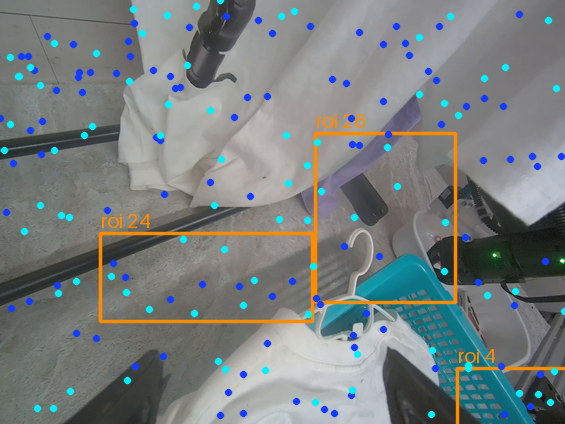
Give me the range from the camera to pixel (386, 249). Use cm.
I'd estimate 44.3 centimetres.
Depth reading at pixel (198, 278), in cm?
The depth is 29.2 centimetres.
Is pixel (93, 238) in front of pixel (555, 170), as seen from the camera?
no
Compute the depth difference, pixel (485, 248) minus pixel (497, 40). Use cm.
The gap is 13.7 centimetres.
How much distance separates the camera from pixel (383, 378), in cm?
Somewhere near 8.9 centimetres.
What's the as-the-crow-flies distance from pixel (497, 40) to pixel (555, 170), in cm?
My estimate is 9.1 centimetres.
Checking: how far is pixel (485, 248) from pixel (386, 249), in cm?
Just about 15.5 centimetres.
